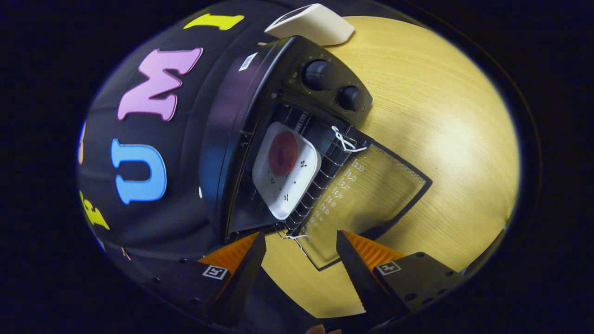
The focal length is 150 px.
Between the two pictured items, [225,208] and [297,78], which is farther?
[225,208]

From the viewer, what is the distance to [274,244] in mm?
415

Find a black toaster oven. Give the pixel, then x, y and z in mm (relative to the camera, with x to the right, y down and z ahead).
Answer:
(260, 92), at (-34, -77, 106)

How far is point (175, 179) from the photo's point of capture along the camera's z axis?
1.686ft

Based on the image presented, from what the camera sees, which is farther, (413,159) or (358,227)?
(358,227)

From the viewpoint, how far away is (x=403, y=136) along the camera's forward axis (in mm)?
189

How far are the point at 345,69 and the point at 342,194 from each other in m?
0.23

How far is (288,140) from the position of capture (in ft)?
0.81

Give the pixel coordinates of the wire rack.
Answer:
(320, 181)

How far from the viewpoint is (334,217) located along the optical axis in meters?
0.28

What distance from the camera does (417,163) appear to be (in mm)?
176

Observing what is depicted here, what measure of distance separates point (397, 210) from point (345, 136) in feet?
0.50

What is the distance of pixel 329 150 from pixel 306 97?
10.5cm

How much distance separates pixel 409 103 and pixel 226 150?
27.3 cm

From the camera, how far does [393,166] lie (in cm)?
20.0

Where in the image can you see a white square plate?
(287, 188)

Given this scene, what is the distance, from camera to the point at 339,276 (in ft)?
0.85

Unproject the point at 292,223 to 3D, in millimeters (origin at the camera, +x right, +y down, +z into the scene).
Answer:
(-17, 112, 281)

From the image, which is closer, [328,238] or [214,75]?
[328,238]

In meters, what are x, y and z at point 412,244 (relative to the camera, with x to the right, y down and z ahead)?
(0.182, 0.134, 0.169)
